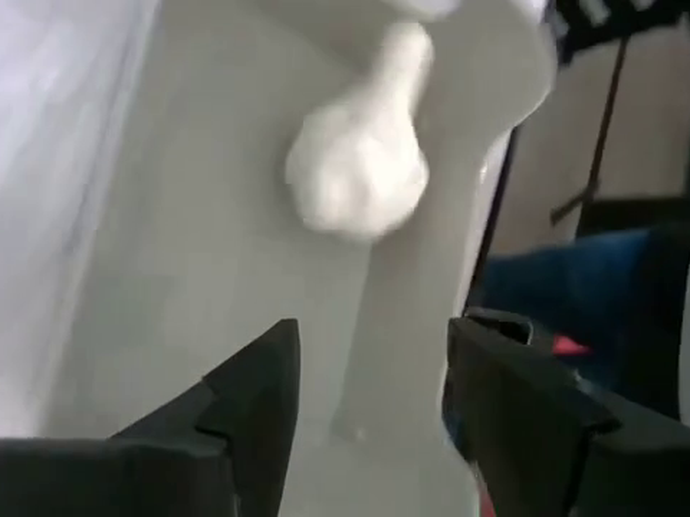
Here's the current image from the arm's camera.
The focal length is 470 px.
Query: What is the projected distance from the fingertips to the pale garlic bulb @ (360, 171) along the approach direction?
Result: 8.3 centimetres.
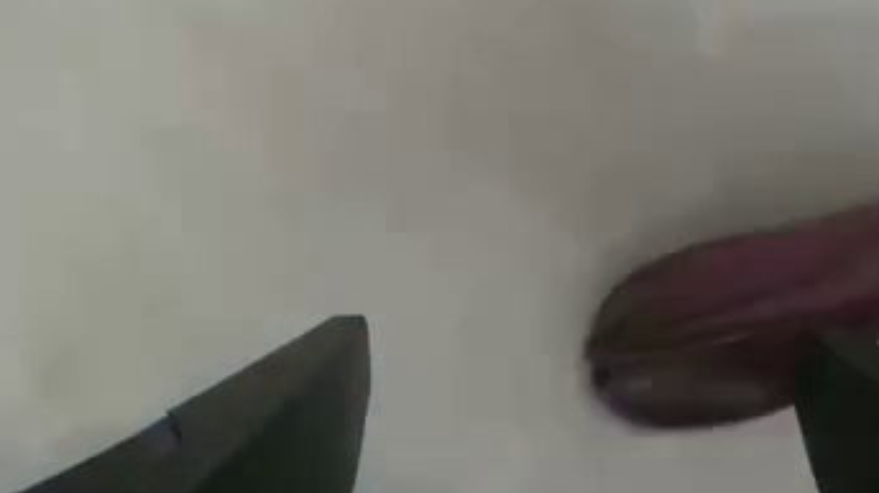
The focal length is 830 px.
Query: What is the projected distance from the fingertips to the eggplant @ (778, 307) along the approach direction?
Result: 1.8 centimetres.
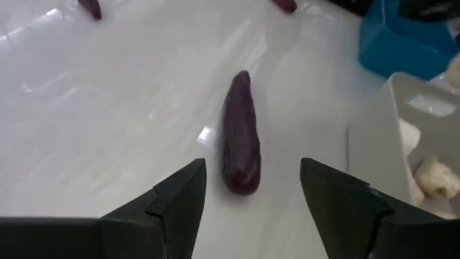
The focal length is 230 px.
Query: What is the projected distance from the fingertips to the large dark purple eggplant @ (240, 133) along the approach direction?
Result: 9.8 centimetres.
